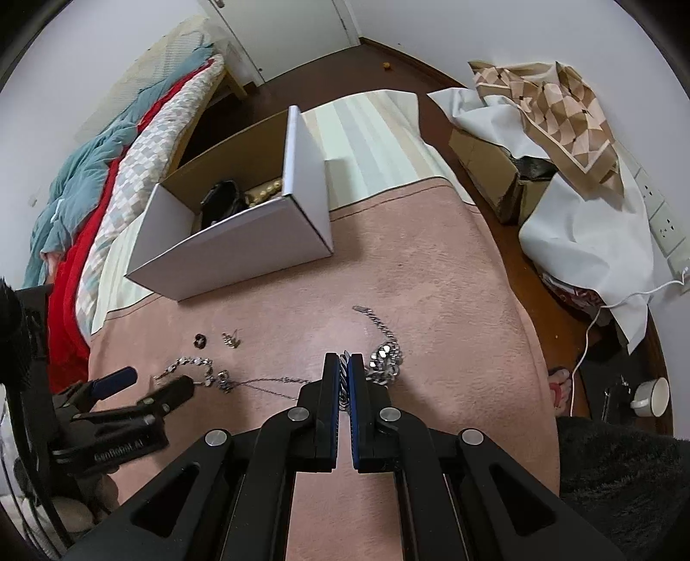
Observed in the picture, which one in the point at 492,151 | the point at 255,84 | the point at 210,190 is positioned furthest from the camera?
the point at 255,84

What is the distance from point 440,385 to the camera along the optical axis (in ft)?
0.466

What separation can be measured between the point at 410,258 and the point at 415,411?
10.0cm

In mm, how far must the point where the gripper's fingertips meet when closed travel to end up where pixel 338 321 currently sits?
52

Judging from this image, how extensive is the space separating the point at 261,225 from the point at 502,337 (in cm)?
16.3

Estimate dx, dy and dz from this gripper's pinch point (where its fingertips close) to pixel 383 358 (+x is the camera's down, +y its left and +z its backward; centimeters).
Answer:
(0.3, -2.4, -2.8)

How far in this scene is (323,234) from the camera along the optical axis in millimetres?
180

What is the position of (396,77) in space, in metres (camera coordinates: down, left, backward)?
(-1.163, -0.293, -1.060)

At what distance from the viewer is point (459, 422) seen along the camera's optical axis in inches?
5.12

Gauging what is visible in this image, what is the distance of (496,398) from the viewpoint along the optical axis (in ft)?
0.418

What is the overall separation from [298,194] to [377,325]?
94 mm

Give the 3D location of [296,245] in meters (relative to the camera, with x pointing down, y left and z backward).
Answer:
(-0.033, 0.032, -0.181)

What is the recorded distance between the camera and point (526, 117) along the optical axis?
44.3 cm

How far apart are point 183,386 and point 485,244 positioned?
0.760ft

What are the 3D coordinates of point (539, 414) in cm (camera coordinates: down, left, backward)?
(7.2, -11.8, -11.4)

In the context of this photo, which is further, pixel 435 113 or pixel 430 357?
pixel 435 113

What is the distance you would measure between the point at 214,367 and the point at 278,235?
123 mm

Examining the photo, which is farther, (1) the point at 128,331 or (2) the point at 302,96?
(2) the point at 302,96

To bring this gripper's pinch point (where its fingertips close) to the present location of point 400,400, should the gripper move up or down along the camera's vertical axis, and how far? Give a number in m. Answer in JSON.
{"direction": "down", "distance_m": 0.027}

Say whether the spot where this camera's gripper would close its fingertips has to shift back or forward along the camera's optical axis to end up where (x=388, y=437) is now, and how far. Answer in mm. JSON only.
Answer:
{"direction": "back", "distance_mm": 63}

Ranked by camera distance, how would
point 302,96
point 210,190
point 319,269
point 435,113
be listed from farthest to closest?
point 302,96, point 435,113, point 210,190, point 319,269

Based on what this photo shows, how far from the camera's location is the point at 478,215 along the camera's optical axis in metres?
0.221

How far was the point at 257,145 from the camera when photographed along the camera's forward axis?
21.5cm

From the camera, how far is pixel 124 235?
378 mm

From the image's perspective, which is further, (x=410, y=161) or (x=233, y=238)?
(x=410, y=161)

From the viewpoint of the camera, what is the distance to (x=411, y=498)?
0.042 meters

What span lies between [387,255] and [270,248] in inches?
3.23
